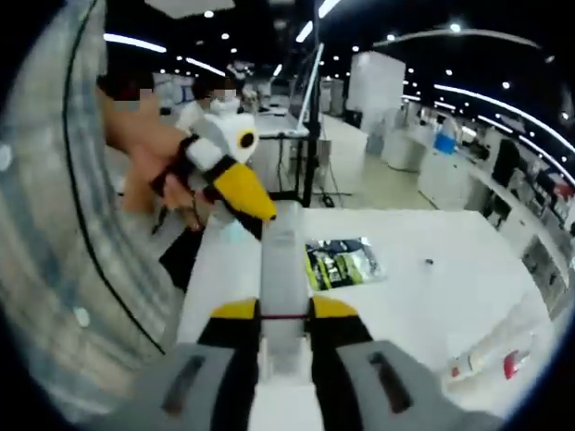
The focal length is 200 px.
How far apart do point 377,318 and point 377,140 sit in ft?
13.546

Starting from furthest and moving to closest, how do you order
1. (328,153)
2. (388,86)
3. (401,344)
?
(388,86), (328,153), (401,344)

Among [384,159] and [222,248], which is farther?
[384,159]

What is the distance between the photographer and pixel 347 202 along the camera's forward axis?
79.84 inches

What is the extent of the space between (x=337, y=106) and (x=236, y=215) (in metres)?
5.436

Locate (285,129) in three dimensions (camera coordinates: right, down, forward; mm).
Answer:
(-4, -218, 456)

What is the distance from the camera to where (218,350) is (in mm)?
55

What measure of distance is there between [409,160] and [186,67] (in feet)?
18.682

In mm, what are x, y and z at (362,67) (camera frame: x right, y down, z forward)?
(1718, -3362, 3198)

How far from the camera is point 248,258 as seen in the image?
0.348 metres

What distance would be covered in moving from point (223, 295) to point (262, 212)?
0.678ft

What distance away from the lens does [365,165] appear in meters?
3.134

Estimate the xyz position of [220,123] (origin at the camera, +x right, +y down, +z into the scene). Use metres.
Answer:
(-0.072, -0.100, 0.185)

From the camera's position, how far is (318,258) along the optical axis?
0.356 m

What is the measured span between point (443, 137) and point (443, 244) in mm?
2580

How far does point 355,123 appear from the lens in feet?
13.025

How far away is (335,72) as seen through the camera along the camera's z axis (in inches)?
161.08

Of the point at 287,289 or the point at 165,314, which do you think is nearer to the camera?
the point at 287,289

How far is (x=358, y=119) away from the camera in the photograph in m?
3.832

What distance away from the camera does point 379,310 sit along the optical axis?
0.879ft

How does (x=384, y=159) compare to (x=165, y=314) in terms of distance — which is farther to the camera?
(x=384, y=159)

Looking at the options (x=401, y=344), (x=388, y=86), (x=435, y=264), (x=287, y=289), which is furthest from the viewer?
(x=388, y=86)

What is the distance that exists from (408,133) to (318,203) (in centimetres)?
220.4
